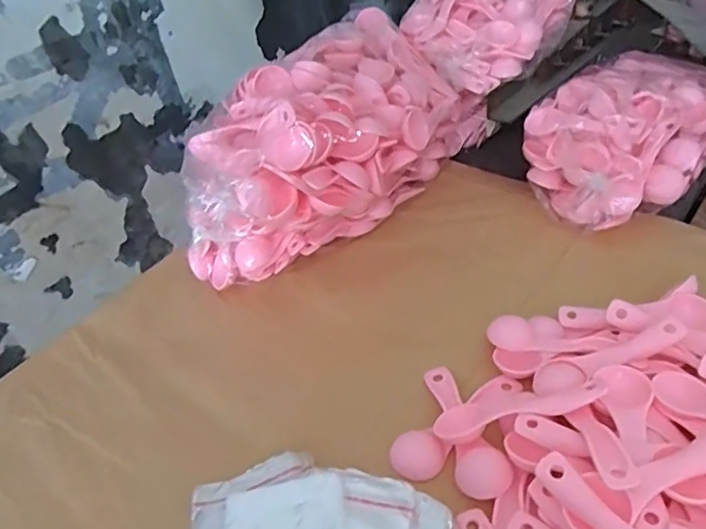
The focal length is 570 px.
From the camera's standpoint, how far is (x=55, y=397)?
46.5 cm

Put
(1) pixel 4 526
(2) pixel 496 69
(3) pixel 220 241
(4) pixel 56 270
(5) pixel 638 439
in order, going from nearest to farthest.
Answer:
(5) pixel 638 439, (1) pixel 4 526, (3) pixel 220 241, (2) pixel 496 69, (4) pixel 56 270

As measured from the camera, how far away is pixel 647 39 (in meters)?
0.988

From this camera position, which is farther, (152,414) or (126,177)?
(126,177)

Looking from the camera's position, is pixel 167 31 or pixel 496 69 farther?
pixel 167 31

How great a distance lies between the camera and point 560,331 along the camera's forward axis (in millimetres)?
441

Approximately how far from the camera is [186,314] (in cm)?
51.0

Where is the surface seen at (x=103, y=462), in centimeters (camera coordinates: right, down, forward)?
(-18.4, 14.6, 42.4)

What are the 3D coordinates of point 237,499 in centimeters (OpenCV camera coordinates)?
(-7.3, 15.0, 36.2)

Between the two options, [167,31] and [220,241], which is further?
[167,31]

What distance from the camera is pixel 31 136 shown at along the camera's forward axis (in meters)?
0.931

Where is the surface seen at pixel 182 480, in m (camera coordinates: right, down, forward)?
(-0.126, 0.161, 0.424)

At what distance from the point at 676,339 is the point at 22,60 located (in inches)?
38.10

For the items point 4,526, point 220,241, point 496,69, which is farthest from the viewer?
point 496,69

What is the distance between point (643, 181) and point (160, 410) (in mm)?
472

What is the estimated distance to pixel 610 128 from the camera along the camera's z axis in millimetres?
512

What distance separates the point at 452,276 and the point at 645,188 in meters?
0.197

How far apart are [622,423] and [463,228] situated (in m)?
0.280

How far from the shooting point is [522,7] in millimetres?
645

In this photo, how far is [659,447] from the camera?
326 mm

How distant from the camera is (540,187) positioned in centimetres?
57.7

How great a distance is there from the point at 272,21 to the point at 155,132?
1.187ft

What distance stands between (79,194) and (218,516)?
819 mm
